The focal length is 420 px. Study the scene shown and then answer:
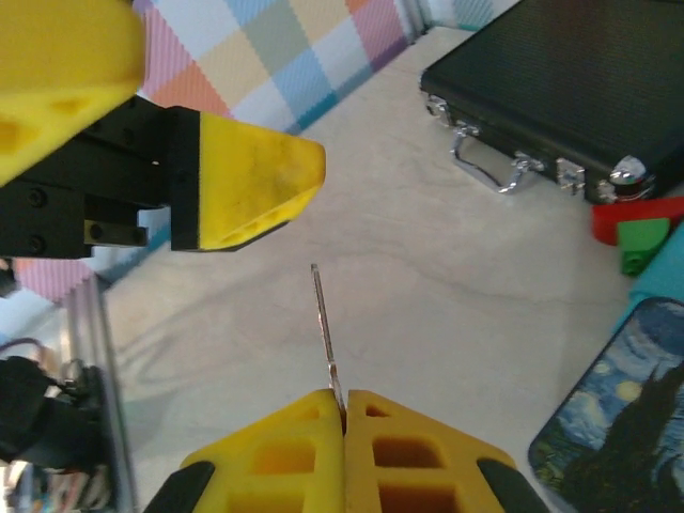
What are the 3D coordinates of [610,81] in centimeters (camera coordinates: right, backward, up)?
(24.3, -36.8, 15.6)

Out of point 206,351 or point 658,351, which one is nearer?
point 658,351

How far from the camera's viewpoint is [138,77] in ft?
0.245

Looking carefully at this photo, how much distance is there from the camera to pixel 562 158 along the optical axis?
360mm

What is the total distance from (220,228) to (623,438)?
219 millimetres

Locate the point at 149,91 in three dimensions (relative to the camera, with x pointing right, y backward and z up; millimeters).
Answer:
(-277, -615, 246)

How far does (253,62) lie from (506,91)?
418mm

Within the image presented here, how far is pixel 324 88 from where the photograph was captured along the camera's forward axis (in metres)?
0.752

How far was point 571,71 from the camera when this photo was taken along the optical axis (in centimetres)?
39.9

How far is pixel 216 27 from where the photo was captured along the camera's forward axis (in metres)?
0.619

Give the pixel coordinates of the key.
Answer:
(323, 326)

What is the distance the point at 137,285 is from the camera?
62.8cm

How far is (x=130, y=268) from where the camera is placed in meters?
0.742

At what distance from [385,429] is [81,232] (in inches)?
4.98

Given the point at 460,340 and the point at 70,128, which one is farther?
the point at 460,340

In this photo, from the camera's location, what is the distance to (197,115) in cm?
17.5

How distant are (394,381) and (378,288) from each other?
102 mm

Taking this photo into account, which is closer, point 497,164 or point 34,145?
point 34,145
